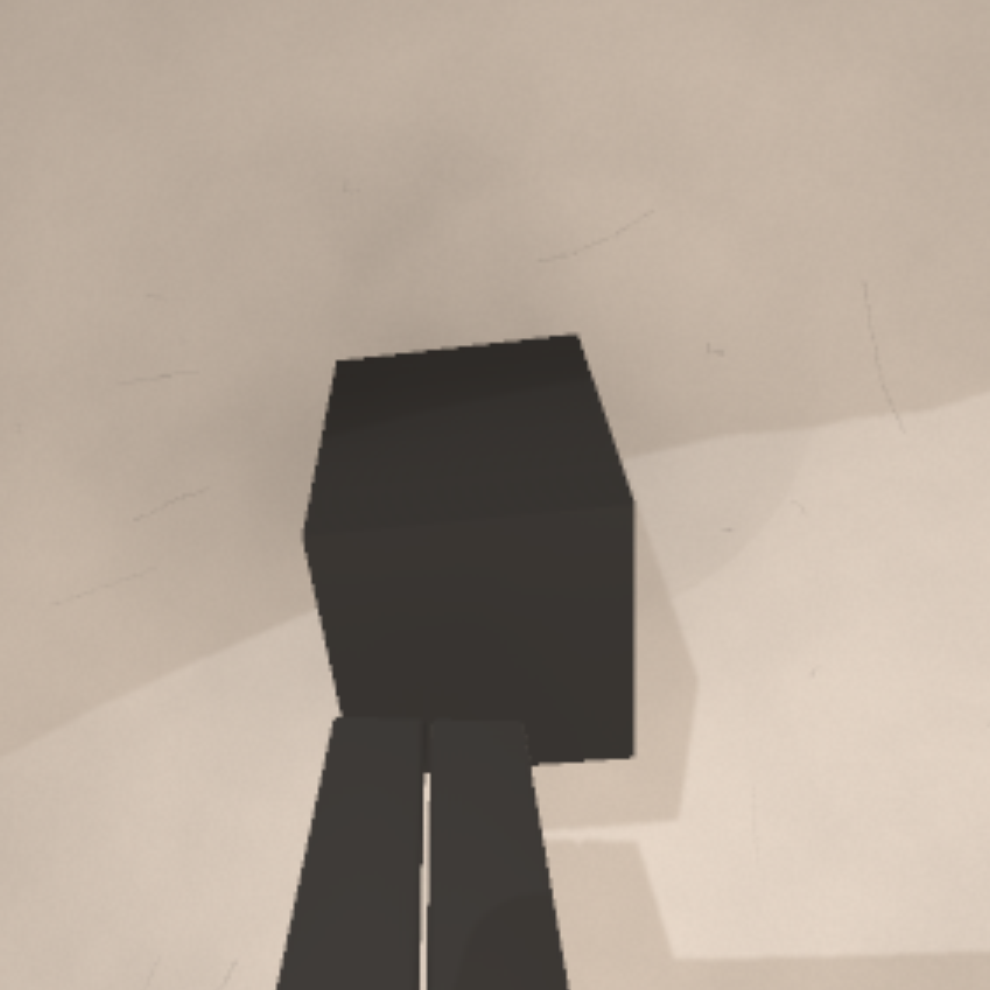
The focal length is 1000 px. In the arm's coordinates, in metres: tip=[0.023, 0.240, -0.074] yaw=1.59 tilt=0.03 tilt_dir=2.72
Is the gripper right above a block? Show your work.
Block: pixel (477, 547)
Spot straight below the gripper: (427, 644)
Offset right in the picture ≈ 0.006 m
Offset up in the picture ≈ 0.015 m
Picture right, in the arm's axes = (cos(yaw), sin(yaw)) = (cos(1.59), sin(1.59)) = (-0.019, 1.000)
Picture up, in the arm's axes = (-sin(yaw), cos(yaw)) = (-1.000, -0.019)
Move = offset right · picture right + offset up · picture up = 0.006 · (-0.019, 1.000) + 0.015 · (-1.000, -0.019) = (-0.015, 0.006) m
Goal = tip + move = (0.023, 0.240) + (-0.015, 0.006) = (0.008, 0.246) m
Distance to move = √((-0.015)² + 0.006²) = 0.016 m
Lined up (within 0.02 m)? 0.016 < 0.02, so yes
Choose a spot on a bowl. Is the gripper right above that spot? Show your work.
Bowl: pixel (809, 327)
Spot straight below the gripper: (427, 644)
Offset right in the picture ≈ 0.058 m
Offset up in the picture ≈ 0.022 m
Picture right, in the arm's axes = (cos(yaw), sin(yaw)) = (cos(1.59), sin(1.59)) = (-0.019, 1.000)
Picture up, in the arm's axes = (-sin(yaw), cos(yaw)) = (-1.000, -0.019)
Move = offset right · picture right + offset up · picture up = 0.058 · (-0.019, 1.000) + 0.022 · (-1.000, -0.019) = (-0.023, 0.058) m
Goal = tip + move = (0.023, 0.240) + (-0.023, 0.058) = (0.000, 0.298) m
Distance to move = √((-0.023)² + 0.058²) = 0.062 m
Lined up (within 0.02 m)? 0.062 ≥ 0.02, so no
